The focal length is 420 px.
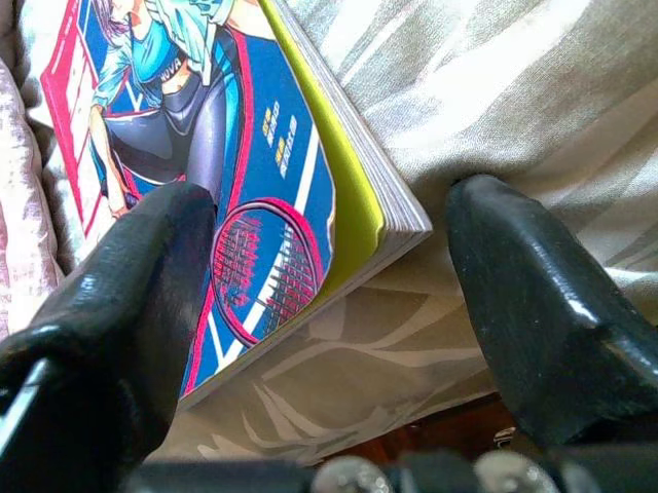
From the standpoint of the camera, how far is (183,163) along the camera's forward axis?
0.462 ft

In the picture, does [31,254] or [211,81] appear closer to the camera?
[211,81]

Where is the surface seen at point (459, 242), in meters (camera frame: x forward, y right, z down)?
(0.089, 0.029, 0.000)

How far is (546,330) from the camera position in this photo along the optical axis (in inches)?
2.38

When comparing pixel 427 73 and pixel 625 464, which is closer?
pixel 625 464

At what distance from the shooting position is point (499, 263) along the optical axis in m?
0.072

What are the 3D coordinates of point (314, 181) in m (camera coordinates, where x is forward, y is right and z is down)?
(0.101, -0.003, -0.015)

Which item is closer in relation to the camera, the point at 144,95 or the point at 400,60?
the point at 400,60

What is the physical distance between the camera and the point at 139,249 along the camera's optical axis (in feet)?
0.205

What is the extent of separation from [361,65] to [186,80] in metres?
0.066

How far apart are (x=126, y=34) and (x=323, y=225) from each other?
5.19 inches

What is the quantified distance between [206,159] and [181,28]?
4.8 cm

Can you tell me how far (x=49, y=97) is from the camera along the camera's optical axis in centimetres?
23.6

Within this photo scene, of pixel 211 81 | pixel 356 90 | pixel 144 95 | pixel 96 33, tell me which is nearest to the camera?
pixel 356 90

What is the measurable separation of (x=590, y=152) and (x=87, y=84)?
207 mm

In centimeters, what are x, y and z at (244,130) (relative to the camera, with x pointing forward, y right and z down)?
(11.9, -2.3, -3.2)

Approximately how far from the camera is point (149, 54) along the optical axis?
15.3 cm

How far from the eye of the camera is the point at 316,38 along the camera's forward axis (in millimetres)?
112

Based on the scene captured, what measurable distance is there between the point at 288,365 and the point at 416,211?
0.262 ft

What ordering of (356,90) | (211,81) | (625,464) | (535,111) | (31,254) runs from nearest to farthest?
(625,464), (535,111), (356,90), (211,81), (31,254)

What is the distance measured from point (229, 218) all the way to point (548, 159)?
0.276ft

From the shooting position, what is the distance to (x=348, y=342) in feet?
0.435

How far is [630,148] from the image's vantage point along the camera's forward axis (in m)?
0.080
